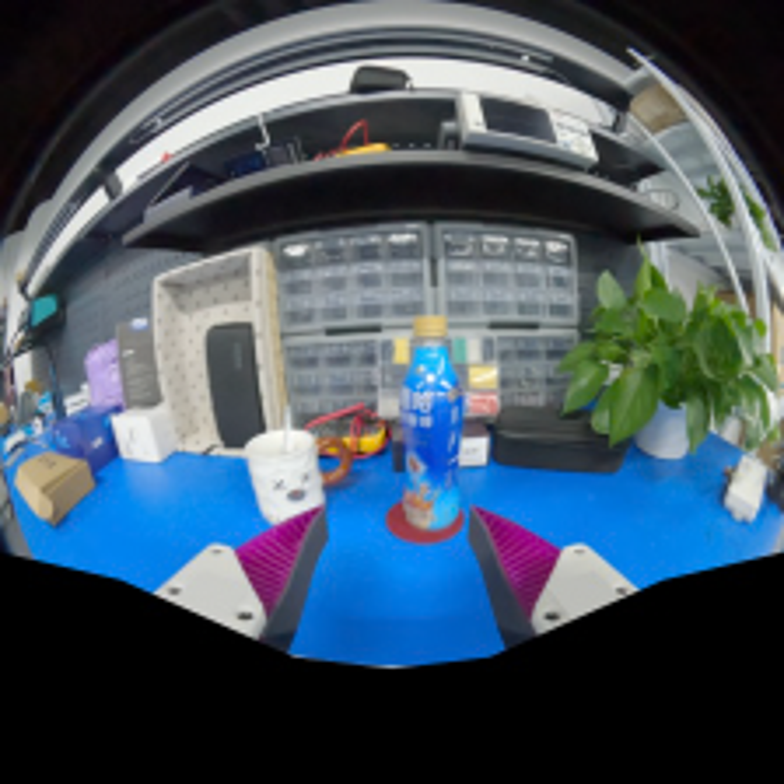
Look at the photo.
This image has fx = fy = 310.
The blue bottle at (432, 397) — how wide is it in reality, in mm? 52 mm
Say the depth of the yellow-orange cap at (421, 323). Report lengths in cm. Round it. 27 cm
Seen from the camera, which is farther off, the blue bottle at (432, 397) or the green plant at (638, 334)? the green plant
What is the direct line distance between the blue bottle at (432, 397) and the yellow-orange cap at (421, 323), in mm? 66 mm
